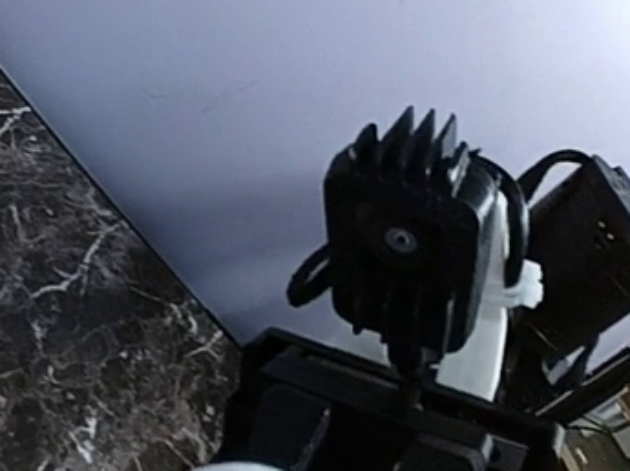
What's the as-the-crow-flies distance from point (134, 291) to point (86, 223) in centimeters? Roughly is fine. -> Just about 9 cm.
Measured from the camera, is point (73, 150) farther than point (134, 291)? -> Yep
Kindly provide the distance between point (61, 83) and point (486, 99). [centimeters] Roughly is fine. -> It comes to 51 cm.
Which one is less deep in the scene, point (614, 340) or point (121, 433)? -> The closer one is point (121, 433).
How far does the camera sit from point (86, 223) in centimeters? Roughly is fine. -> The depth is 63 cm.
